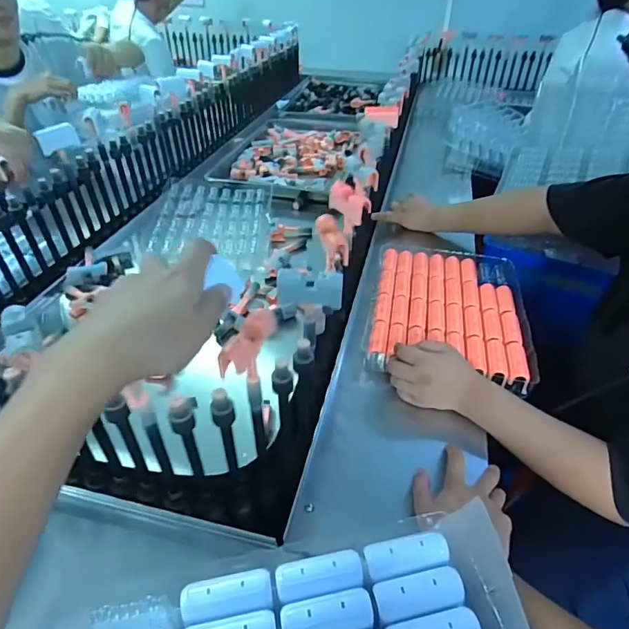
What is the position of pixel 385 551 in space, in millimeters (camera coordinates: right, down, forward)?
(65, 217, 402)

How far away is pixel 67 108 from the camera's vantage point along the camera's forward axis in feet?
4.11

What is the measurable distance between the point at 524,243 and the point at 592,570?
2.538 feet

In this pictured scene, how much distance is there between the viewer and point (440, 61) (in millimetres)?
2379

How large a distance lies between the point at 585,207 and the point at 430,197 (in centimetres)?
55.7

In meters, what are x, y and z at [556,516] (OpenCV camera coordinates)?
(0.344, 0.288, 0.626)

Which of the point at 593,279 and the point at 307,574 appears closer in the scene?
the point at 307,574

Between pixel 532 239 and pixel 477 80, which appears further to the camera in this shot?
pixel 477 80

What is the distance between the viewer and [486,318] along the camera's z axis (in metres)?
0.80

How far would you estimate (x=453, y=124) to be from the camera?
1.44m

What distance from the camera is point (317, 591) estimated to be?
1.243ft

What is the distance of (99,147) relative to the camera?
3.364 ft

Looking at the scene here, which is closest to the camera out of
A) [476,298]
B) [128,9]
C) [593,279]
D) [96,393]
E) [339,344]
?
[96,393]

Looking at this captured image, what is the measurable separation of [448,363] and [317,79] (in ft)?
7.17

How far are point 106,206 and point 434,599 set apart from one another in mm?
1048

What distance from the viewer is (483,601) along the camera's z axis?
0.37 metres

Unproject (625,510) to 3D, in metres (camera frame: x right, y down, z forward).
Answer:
(0.395, 0.248, 0.556)

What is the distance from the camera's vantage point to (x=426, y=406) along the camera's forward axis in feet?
2.17

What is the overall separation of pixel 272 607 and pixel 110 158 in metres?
1.03

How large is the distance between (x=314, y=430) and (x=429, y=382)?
0.17 metres

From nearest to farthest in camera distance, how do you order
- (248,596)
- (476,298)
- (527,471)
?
(248,596), (527,471), (476,298)

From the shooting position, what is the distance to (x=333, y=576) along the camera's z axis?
1.265 feet

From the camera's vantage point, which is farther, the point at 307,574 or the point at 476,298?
the point at 476,298
